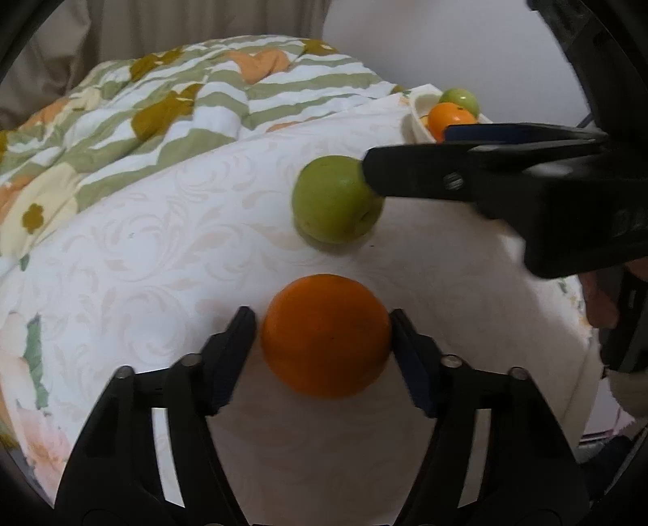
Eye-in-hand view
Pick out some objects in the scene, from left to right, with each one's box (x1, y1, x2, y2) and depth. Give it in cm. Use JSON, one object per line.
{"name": "green apple", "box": [292, 156, 384, 244], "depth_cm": 12.0}
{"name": "white bowl", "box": [409, 84, 492, 144], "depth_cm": 23.6}
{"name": "green apple", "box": [439, 88, 480, 118], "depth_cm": 21.8}

